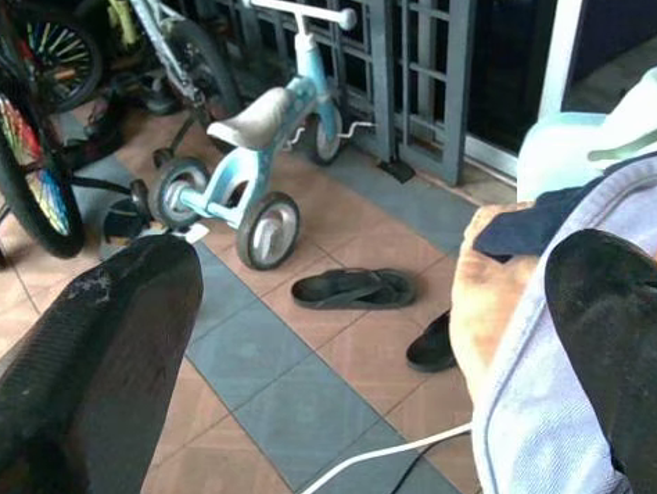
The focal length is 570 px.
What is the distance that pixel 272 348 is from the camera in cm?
108.6

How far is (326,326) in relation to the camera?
110.0cm

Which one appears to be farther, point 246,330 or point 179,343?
point 246,330

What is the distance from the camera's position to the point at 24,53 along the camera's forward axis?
1.389 m

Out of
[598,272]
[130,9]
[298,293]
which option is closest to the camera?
[598,272]

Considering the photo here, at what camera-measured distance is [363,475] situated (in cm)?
91.5

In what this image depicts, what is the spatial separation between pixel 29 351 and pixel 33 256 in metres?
1.464

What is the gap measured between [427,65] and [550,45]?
0.255 meters

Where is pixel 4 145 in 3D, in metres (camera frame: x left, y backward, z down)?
(0.637, -1.115, -0.201)

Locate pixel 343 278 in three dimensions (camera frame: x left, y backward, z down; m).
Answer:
(-0.029, -1.149, 0.063)

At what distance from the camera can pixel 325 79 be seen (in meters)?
1.298

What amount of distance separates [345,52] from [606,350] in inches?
52.93

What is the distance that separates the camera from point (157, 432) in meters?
0.083

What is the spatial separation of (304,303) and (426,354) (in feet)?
0.882

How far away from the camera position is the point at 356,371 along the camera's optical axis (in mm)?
1025

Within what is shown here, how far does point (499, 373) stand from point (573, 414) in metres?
0.035

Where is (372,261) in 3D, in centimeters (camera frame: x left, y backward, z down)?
(-9.3, -120.9, 3.1)

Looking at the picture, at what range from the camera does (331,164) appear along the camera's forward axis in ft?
4.825

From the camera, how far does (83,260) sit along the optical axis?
1.326 meters

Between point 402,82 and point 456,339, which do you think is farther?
point 402,82

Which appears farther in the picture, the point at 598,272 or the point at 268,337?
the point at 268,337

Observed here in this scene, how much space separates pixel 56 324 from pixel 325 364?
1.000m

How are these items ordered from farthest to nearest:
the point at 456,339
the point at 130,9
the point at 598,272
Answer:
the point at 130,9, the point at 456,339, the point at 598,272
